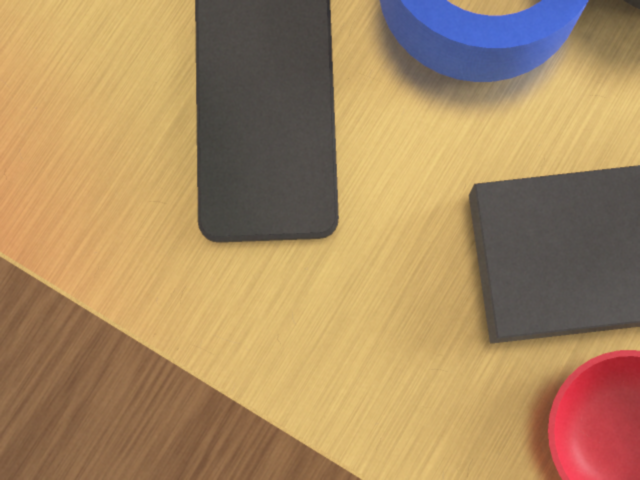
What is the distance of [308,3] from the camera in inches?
22.47

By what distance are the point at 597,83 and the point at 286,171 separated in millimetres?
171

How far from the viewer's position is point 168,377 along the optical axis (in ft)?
3.885

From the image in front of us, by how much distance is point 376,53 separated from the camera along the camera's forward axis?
573 millimetres

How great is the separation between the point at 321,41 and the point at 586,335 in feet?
0.669

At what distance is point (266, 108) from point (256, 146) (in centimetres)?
2.1

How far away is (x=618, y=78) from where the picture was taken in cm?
56.9

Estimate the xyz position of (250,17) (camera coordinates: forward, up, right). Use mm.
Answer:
(570, 118, -37)

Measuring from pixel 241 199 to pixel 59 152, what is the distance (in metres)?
0.101

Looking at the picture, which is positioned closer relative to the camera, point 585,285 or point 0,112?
point 585,285

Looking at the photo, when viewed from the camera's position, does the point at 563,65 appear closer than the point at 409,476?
No

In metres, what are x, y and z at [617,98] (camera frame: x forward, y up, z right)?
(0.567, 0.074, 0.157)

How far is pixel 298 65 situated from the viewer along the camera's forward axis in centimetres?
56.4

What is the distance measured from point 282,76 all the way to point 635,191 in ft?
0.618

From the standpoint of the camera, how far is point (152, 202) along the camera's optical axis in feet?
1.833

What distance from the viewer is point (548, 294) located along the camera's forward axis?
52.1 centimetres

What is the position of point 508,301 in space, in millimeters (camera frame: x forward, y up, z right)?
(521, -30, 91)

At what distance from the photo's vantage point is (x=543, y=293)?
521 millimetres

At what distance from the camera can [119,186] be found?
22.07 inches

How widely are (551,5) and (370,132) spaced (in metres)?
0.111
